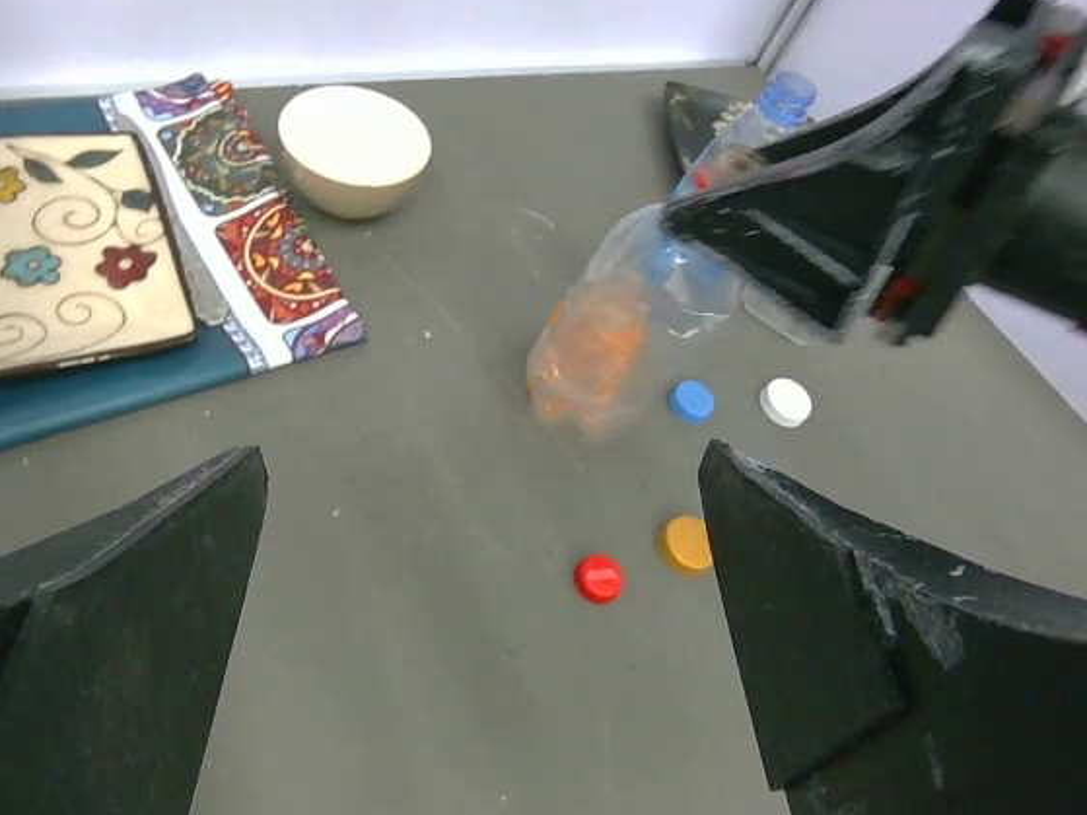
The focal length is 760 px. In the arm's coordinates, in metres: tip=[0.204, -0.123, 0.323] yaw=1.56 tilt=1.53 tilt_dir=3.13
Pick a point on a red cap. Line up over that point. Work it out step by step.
Red cap: pixel (601, 576)
Going straight down, the gripper lands at: (330, 764)
Gap right in the image ≈ 0.156 m
Gap up in the image ≈ 0.115 m
Image right, in the arm's axes = (cos(yaw), sin(yaw)) = (cos(1.56), sin(1.56)) = (0.011, 1.000)
Image up, in the arm's axes = (-sin(yaw), cos(yaw)) = (-1.000, 0.011)
Move = gap right * image right + gap up * image up = 0.156 * (0.011, 1.000) + 0.115 * (-1.000, 0.011) = (-0.113, 0.157) m
Target = tip + move = (0.204, -0.123) + (-0.113, 0.157) = (0.091, 0.034) m
Length of the move = sqrt((-0.113)^2 + 0.157^2) = 0.193 m
Lined up to begin with (within 0.02 m)? 0.193 >= 0.02, so no
